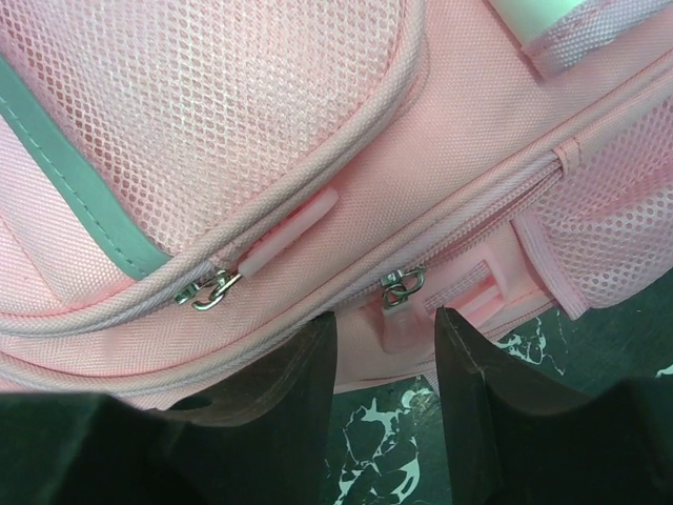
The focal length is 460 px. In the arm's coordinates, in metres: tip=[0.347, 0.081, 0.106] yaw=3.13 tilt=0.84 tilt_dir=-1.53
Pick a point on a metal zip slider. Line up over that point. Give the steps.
Metal zip slider: at (395, 289)
Spot straight below the gripper: (370, 307)
Offset right in the picture ≈ 0.009 m
Offset up in the picture ≈ 0.007 m
Picture right, in the arm's axes = (cos(yaw), sin(yaw)) = (cos(3.13), sin(3.13)) = (-1.000, 0.012)
Picture up, in the arm's axes = (-sin(yaw), cos(yaw)) = (-0.012, -1.000)
Move = offset right · picture right + offset up · picture up = 0.009 · (-1.000, 0.012) + 0.007 · (-0.012, -1.000) = (-0.009, -0.007) m
New position = tip + move = (0.347, 0.081) + (-0.009, -0.007) = (0.338, 0.074) m
Distance to move = √((-0.009)² + (-0.007)²) = 0.011 m
Lined up before moving (within 0.02 m)? 0.011 < 0.02, so yes
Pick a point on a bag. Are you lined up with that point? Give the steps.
Bag: at (238, 167)
Spot straight below the gripper: (370, 307)
Offset right in the picture ≈ -0.028 m
Offset up in the picture ≈ 0.042 m
Picture right, in the arm's axes = (cos(yaw), sin(yaw)) = (cos(3.13), sin(3.13)) = (-1.000, 0.012)
Picture up, in the arm's axes = (-sin(yaw), cos(yaw)) = (-0.012, -1.000)
Move = offset right · picture right + offset up · picture up = -0.028 · (-1.000, 0.012) + 0.042 · (-0.012, -1.000) = (0.027, -0.042) m
New position = tip + move = (0.347, 0.081) + (0.027, -0.042) = (0.374, 0.039) m
Distance to move = √(0.027² + (-0.042)²) = 0.050 m
Lined up (within 0.02 m)? 0.050 ≥ 0.02, so no
